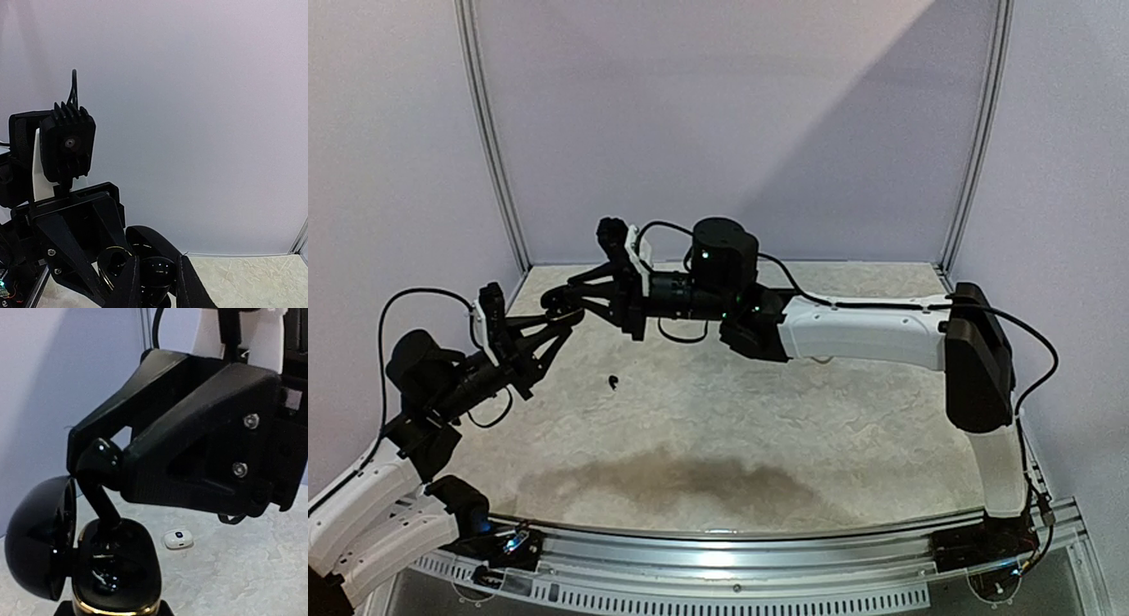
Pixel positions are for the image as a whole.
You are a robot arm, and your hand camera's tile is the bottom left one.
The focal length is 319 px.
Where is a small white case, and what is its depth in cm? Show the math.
Position in the image: (178, 537)
Opposite edges: (163, 541), (192, 537)
Span in the image = sqrt((192 - 163)^2 + (541 - 537)^2) = 29 px
Actual span: about 5.5 cm
Depth = focal length * actual span / span in the image = 319 * 5.5 / 29 = 60.5 cm
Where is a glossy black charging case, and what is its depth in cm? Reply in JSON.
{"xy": [112, 581], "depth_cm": 7.2}
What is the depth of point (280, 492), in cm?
13.8
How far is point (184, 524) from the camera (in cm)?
64.6
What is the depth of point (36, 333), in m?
0.695
